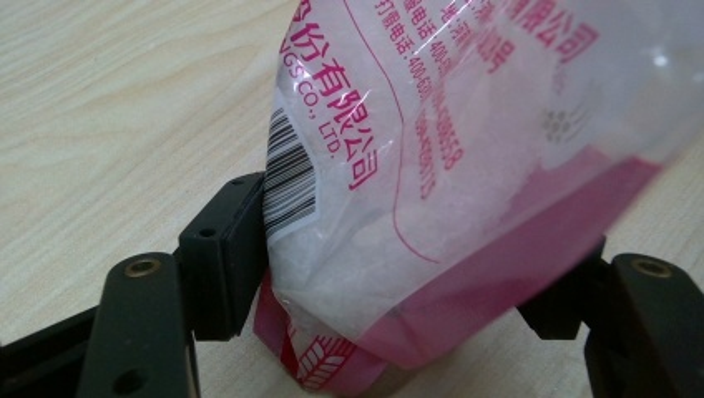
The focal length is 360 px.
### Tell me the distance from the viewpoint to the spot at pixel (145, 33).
14.8 centimetres

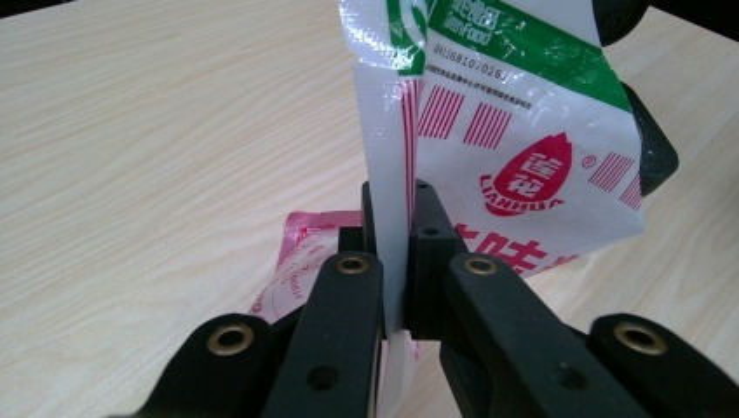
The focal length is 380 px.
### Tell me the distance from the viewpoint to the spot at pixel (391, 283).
8.5 centimetres

